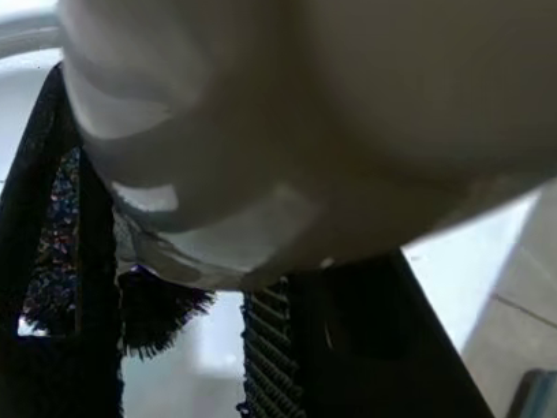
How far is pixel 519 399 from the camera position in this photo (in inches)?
34.63

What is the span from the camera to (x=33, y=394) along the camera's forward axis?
0.252 feet

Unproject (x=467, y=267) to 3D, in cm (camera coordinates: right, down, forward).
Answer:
(8.8, 2.7, 46.2)

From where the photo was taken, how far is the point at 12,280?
87 mm

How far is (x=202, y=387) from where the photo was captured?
550 millimetres

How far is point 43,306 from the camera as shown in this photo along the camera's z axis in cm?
8.8

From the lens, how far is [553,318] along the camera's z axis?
899mm

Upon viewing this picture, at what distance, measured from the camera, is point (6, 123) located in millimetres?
524

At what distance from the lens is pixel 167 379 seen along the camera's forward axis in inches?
21.98

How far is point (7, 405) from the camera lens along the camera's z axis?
0.075 metres
